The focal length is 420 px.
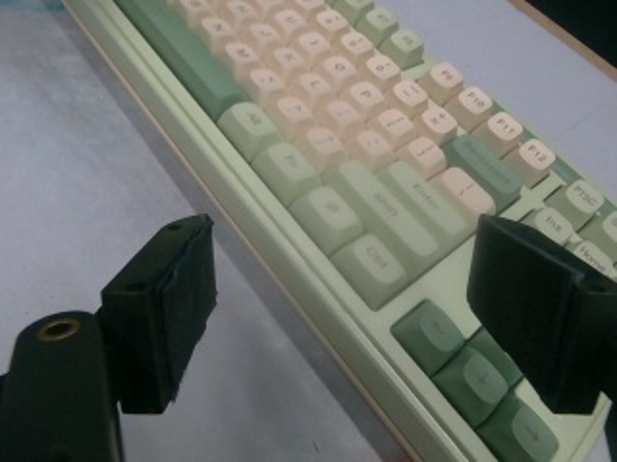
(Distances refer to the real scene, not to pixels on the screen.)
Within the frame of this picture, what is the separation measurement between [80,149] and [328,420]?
0.448ft

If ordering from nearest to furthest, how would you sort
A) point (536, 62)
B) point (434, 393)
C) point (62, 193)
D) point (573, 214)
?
point (434, 393), point (62, 193), point (573, 214), point (536, 62)

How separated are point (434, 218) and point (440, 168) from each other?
0.103 feet

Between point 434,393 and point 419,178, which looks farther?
point 419,178

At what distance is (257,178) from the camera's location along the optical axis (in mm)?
153

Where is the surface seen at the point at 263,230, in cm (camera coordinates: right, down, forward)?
(-1.6, 0.0, 14.6)

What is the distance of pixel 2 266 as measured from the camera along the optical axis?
131mm

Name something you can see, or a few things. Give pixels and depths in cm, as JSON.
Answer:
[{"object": "keyboard", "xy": [365, 174], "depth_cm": 15.8}]

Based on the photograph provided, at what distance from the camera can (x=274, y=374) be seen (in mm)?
137

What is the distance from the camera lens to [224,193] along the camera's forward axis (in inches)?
6.13

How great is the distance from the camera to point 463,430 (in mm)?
121

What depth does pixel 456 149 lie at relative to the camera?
0.178 meters

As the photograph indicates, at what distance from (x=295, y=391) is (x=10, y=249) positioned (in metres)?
0.103

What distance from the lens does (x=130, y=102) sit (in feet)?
0.606

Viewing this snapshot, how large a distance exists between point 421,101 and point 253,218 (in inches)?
3.85

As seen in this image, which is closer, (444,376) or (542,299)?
(542,299)

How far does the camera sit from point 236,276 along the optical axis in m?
0.153

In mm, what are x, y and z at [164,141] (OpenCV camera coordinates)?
(-61, -38, 177)
